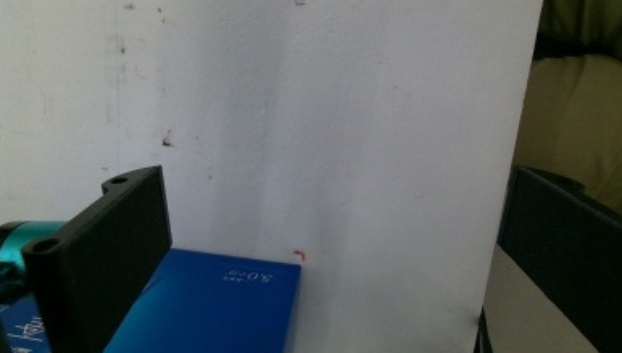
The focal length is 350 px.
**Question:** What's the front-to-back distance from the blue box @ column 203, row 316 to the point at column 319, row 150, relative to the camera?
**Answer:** around 0.054 m

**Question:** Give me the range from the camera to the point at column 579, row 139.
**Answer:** around 0.372 m

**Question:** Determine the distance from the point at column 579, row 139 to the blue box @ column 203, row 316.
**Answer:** around 0.403 m

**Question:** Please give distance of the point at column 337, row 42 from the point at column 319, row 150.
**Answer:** around 0.078 m

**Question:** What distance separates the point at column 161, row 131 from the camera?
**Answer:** around 0.268 m

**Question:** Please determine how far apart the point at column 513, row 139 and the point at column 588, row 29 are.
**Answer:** around 0.253 m

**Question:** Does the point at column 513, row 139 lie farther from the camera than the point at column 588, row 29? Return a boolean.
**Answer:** false

